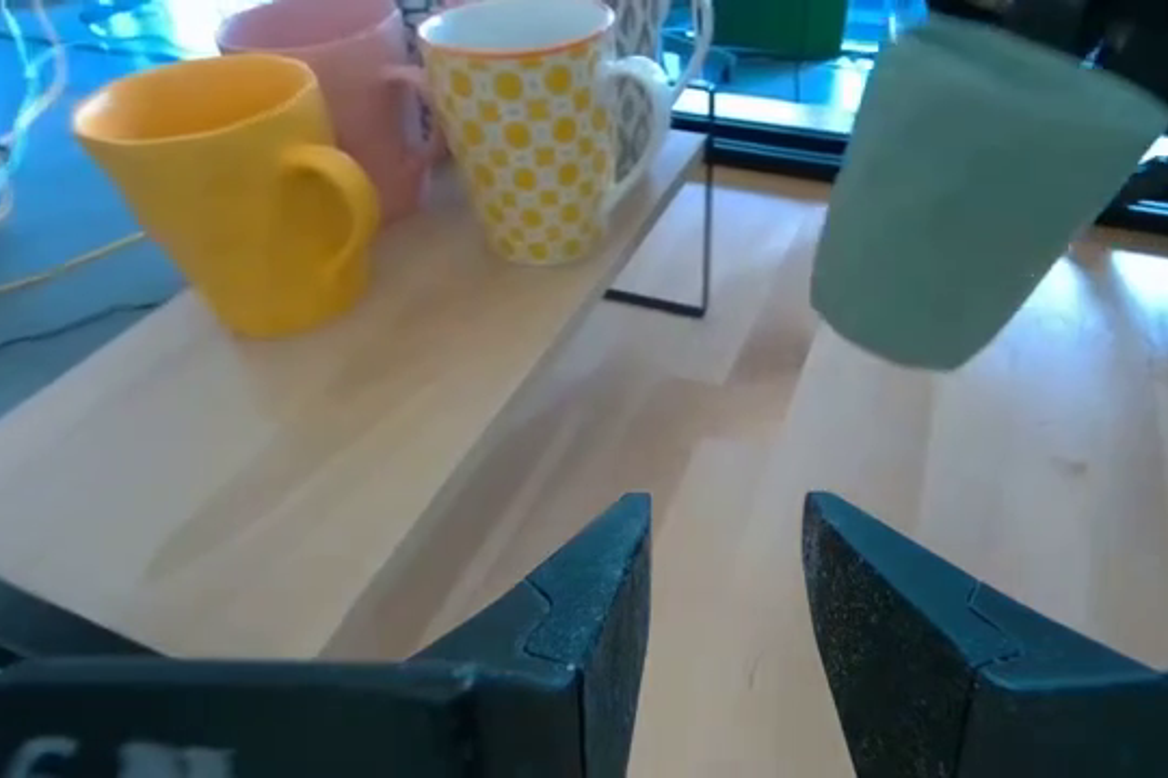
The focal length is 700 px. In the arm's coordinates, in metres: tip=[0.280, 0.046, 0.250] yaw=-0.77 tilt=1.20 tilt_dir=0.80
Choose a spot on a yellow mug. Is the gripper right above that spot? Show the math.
Yellow mug: pixel (169, 148)
Going straight down, the gripper lands: below the picture
Offset right in the picture ≈ -0.187 m
Offset up in the picture ≈ 0.178 m
Picture right, in the arm's axes = (cos(yaw), sin(yaw)) = (cos(-0.77), sin(-0.77)) = (0.718, -0.696)
Picture up, in the arm's axes = (-sin(yaw), cos(yaw)) = (0.696, 0.718)
Move = offset right * picture right + offset up * picture up = -0.187 * (0.718, -0.696) + 0.178 * (0.696, 0.718) = (-0.010, 0.258) m
Goal = tip + move = (0.280, 0.046) + (-0.010, 0.258) = (0.270, 0.304) m
Distance to move = sqrt((-0.010)^2 + 0.258^2) = 0.258 m
Lined up (within 0.02 m)? 0.258 >= 0.02, so no
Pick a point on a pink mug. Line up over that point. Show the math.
Pink mug: pixel (357, 57)
Going straight down, the gripper lands: below the picture
Offset right in the picture ≈ -0.152 m
Offset up in the picture ≈ 0.282 m
Picture right, in the arm's axes = (cos(yaw), sin(yaw)) = (cos(-0.77), sin(-0.77)) = (0.718, -0.696)
Picture up, in the arm's axes = (-sin(yaw), cos(yaw)) = (0.696, 0.718)
Move = offset right * picture right + offset up * picture up = -0.152 * (0.718, -0.696) + 0.282 * (0.696, 0.718) = (0.087, 0.308) m
Goal = tip + move = (0.280, 0.046) + (0.087, 0.308) = (0.367, 0.354) m
Distance to move = sqrt(0.087^2 + 0.308^2) = 0.320 m
Lined up to begin with (within 0.02 m)? 0.320 >= 0.02, so no
